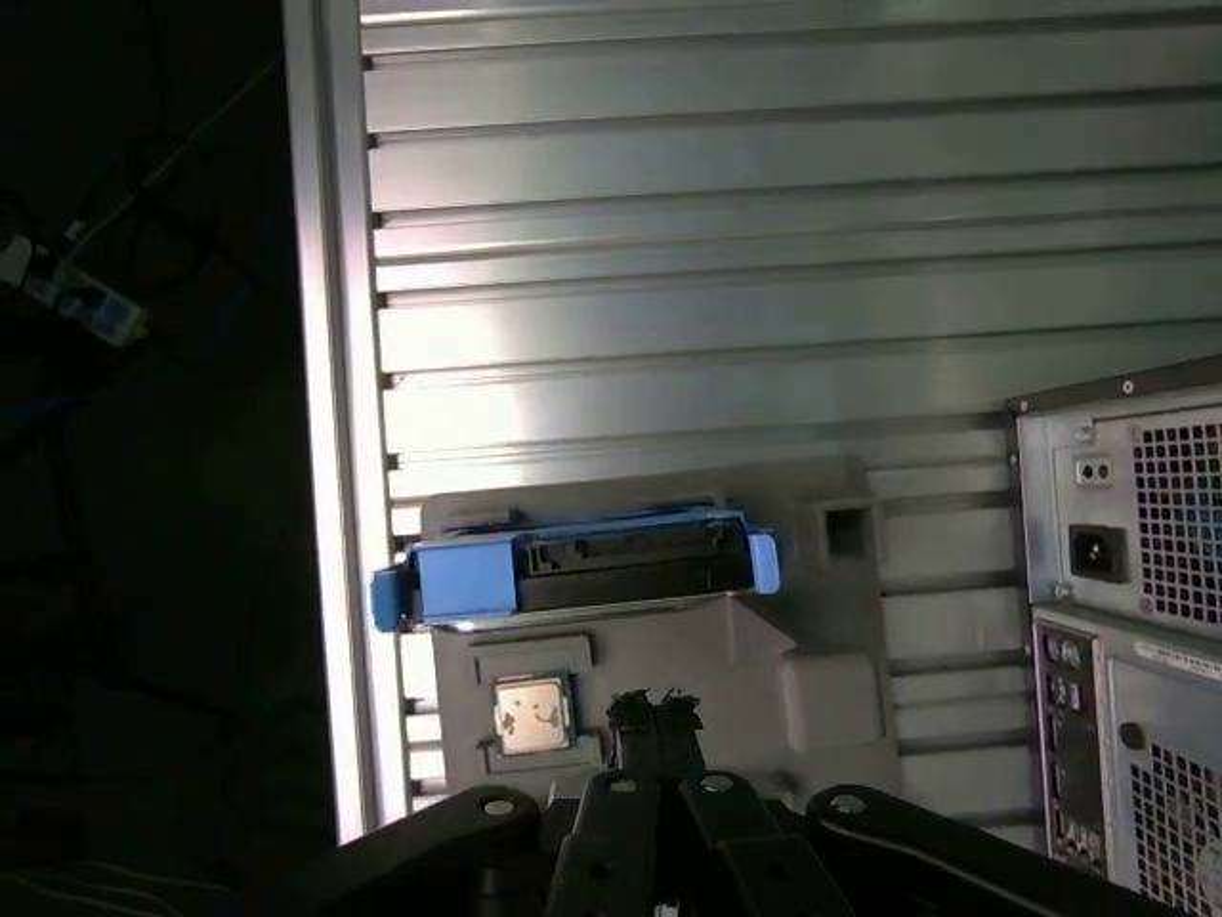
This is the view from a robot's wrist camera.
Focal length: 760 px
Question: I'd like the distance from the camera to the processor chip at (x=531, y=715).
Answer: Somewhere near 34.9 cm.

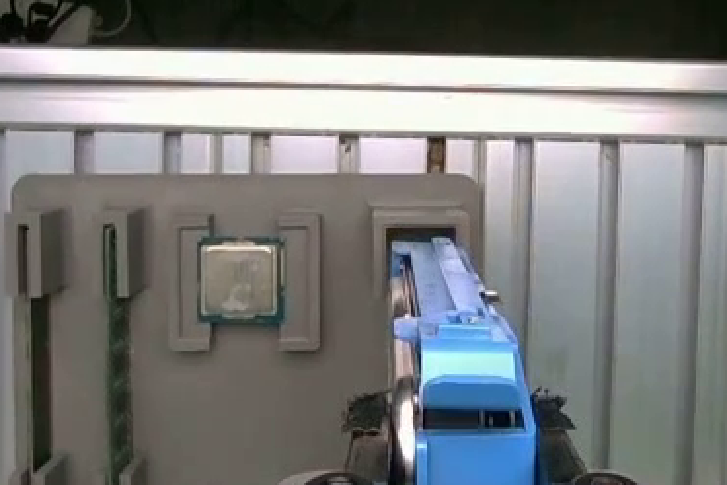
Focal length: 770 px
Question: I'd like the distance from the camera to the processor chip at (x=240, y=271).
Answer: Somewhere near 33.1 cm.

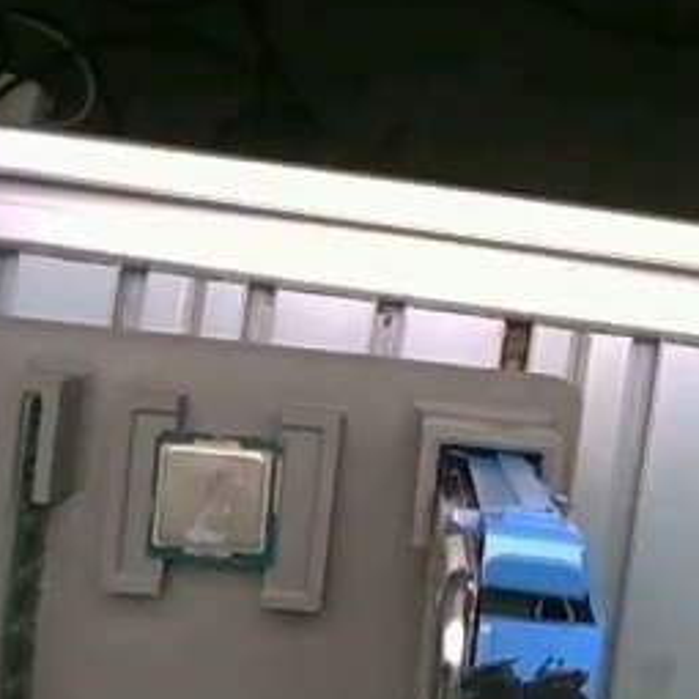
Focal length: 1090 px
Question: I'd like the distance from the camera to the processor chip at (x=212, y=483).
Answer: Somewhere near 31.4 cm.

